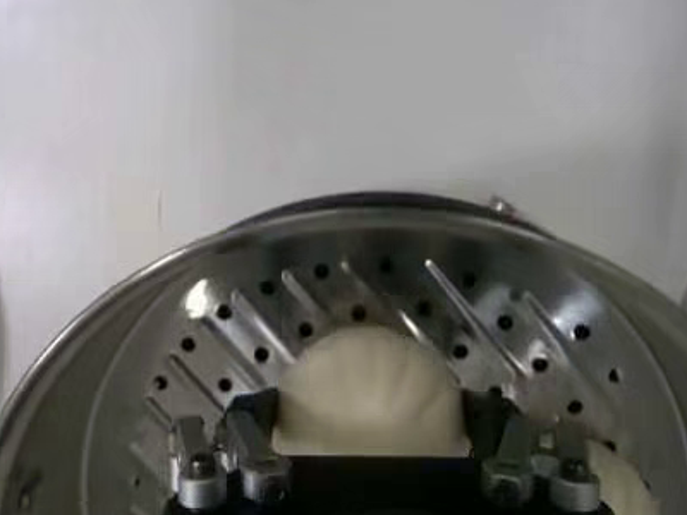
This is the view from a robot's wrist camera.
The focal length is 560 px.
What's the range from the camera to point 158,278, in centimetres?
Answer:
Approximately 17.9 cm
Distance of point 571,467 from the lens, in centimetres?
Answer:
Approximately 15.5 cm
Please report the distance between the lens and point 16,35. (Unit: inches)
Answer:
Approximately 14.9 in
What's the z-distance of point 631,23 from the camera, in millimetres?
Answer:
Approximately 358 mm
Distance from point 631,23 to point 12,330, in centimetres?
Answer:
Approximately 47.7 cm
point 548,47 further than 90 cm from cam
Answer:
No
